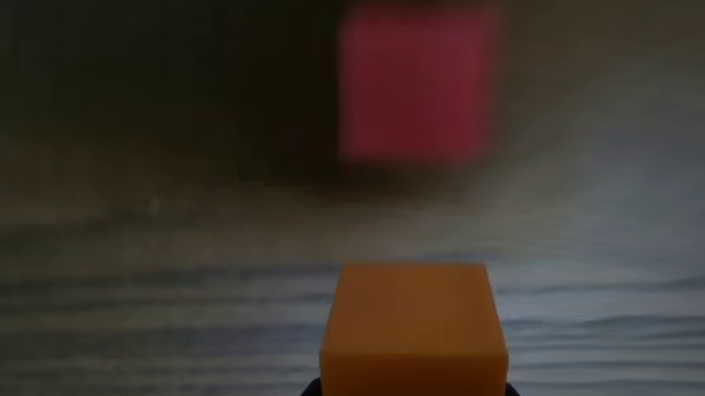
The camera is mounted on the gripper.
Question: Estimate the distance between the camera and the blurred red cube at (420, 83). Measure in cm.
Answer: 12.9cm

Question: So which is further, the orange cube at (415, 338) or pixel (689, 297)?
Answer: Pixel (689, 297)

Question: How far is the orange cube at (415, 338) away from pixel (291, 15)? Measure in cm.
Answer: 10.2cm

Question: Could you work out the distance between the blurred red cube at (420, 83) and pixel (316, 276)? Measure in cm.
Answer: 7.2cm

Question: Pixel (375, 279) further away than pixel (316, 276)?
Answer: No

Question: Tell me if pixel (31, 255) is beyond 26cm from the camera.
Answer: No

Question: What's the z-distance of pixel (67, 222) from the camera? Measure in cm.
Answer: 17.4cm

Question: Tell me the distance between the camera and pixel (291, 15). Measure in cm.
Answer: 15.0cm

